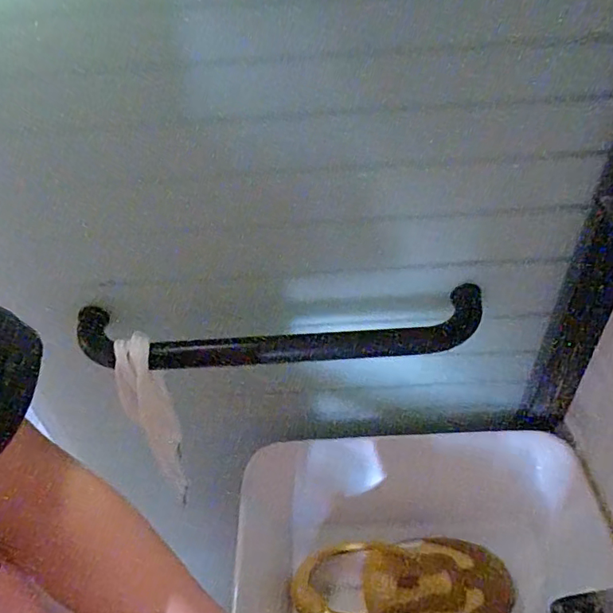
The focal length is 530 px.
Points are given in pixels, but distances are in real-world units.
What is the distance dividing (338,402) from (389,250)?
0.202 metres

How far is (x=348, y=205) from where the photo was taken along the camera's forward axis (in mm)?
415

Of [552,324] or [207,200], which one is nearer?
[207,200]

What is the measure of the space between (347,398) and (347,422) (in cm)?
3.4

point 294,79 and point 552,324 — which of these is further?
point 552,324

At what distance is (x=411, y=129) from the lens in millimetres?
366

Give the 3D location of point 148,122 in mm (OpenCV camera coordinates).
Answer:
(-109, -127, 367)

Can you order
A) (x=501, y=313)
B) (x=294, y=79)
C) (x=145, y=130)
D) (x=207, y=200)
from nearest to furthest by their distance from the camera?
(x=294, y=79)
(x=145, y=130)
(x=207, y=200)
(x=501, y=313)

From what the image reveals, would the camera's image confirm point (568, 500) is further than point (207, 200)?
Yes

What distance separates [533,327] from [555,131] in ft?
0.657

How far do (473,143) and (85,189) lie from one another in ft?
0.946

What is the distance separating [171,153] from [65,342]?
191mm

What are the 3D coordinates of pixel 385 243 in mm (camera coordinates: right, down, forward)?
(65, -52, 438)

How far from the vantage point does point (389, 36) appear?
0.976ft

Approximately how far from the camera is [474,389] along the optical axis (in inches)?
22.38

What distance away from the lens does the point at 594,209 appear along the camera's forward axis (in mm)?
413

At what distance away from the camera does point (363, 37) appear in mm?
299

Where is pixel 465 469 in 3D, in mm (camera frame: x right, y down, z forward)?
(170, 175, 570)

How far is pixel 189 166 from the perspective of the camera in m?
0.395

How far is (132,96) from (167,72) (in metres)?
0.033

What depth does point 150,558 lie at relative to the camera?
34.5cm

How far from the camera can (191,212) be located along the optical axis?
1.388 ft

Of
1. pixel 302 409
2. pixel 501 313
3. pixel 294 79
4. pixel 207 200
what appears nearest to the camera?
pixel 294 79
